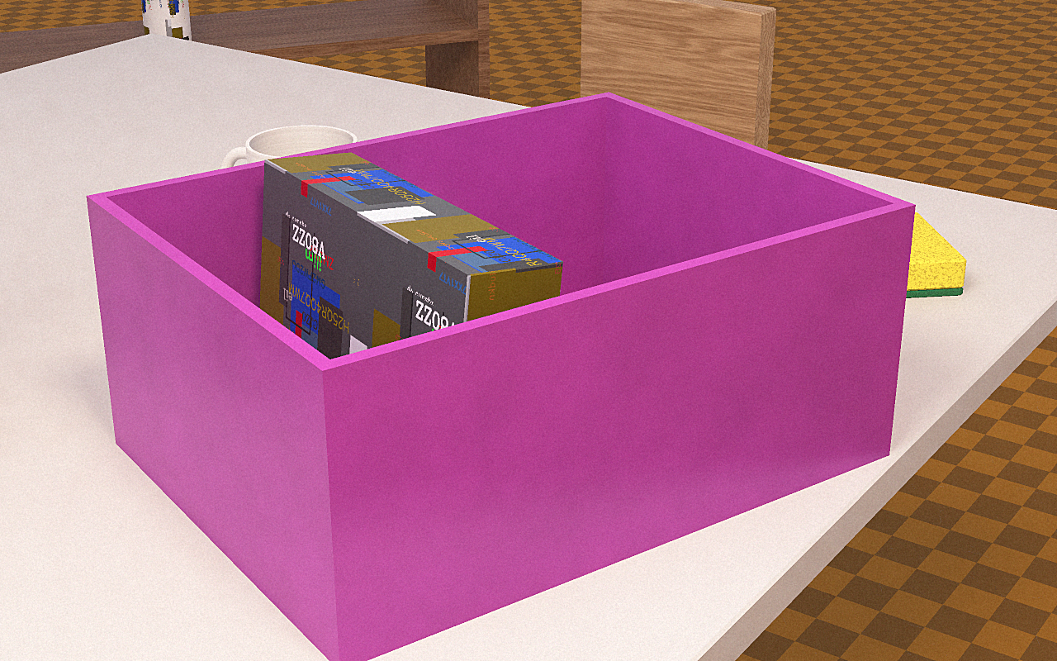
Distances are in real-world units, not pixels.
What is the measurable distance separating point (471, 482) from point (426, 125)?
2.995 feet

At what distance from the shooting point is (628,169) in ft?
3.838

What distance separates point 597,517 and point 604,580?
1.43 inches

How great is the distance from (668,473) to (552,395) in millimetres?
109

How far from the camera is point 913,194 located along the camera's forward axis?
1486mm

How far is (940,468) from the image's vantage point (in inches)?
92.94

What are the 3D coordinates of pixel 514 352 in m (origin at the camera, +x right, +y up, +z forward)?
(-0.007, -0.011, 0.813)

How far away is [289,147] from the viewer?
1.349 metres

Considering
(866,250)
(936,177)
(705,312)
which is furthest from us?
(936,177)

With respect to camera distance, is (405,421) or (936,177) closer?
(405,421)

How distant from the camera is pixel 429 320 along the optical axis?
867 millimetres

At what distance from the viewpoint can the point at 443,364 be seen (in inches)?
31.06

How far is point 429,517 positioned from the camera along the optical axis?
2.683ft

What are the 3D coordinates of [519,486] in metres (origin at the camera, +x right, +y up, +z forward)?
(-0.005, -0.082, 0.847)

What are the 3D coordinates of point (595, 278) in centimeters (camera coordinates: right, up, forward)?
(5.1, 4.0, 122.5)

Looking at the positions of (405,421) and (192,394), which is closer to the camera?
(405,421)

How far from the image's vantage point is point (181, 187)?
0.997 m

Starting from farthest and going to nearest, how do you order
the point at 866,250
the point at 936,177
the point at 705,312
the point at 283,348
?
1. the point at 936,177
2. the point at 866,250
3. the point at 705,312
4. the point at 283,348

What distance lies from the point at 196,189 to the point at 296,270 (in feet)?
0.273

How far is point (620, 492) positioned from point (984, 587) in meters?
1.321

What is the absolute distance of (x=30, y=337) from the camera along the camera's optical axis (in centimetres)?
119.4

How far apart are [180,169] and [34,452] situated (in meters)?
0.572
